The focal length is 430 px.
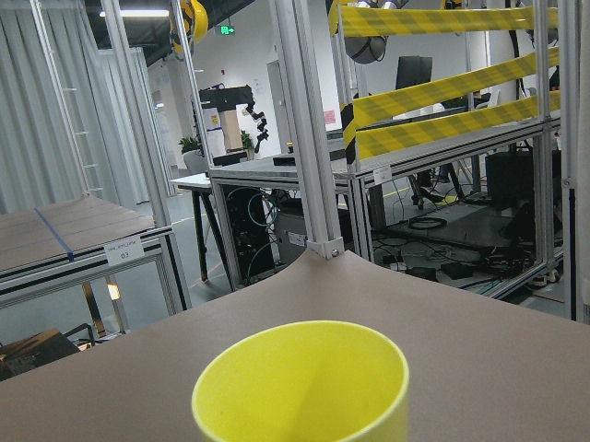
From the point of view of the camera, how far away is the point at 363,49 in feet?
5.589

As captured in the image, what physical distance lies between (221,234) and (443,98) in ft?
4.442

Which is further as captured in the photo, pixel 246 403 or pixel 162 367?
pixel 162 367

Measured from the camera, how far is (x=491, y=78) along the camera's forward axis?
1771mm

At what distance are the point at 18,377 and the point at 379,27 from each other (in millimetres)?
1361

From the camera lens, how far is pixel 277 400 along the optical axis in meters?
0.181

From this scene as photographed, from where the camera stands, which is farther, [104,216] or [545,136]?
[545,136]

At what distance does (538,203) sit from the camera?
205.9 centimetres

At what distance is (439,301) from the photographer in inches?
14.96

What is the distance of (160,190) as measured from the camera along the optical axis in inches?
39.97

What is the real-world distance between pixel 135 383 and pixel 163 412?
5.4 cm

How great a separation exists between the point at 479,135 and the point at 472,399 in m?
1.695

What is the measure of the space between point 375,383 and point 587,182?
782mm

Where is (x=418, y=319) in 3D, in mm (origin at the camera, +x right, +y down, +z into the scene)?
(103, 80, 357)

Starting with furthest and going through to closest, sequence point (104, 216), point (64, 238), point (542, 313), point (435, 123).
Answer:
point (435, 123) → point (104, 216) → point (64, 238) → point (542, 313)

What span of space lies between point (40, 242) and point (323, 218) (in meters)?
0.898

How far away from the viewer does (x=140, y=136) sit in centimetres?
98.3

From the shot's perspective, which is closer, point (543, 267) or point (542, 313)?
point (542, 313)

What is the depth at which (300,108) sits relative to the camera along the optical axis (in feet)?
1.545

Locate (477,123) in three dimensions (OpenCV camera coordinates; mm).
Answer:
(737, -402, 1734)

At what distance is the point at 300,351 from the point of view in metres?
0.185

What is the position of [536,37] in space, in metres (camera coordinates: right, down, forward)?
(1.037, -0.797, 1.827)

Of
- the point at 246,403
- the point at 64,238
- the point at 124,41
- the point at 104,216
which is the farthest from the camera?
the point at 104,216
